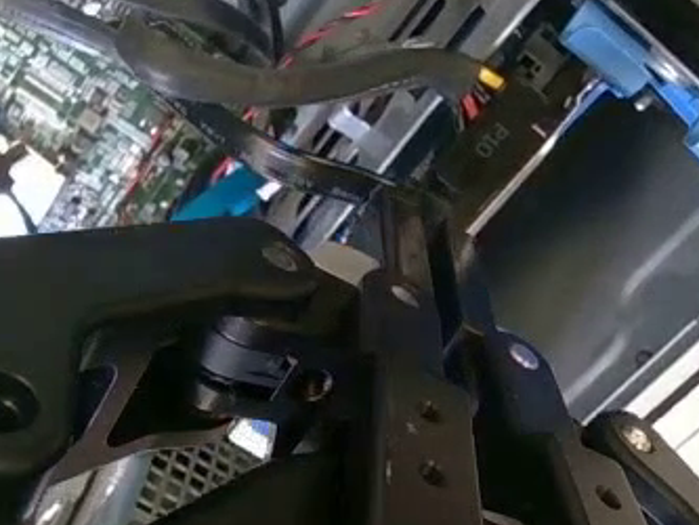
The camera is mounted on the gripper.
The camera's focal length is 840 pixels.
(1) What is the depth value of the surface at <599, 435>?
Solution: 114 millimeters, roughly.
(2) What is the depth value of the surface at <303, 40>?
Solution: 291 millimeters, roughly.
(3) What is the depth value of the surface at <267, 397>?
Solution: 111 millimeters, roughly.
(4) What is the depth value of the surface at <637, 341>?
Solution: 183 millimeters, roughly.
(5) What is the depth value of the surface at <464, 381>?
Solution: 124 millimeters, roughly.
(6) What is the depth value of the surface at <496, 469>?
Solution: 107 millimeters, roughly.
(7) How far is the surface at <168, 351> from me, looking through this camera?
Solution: I'd estimate 106 millimeters.
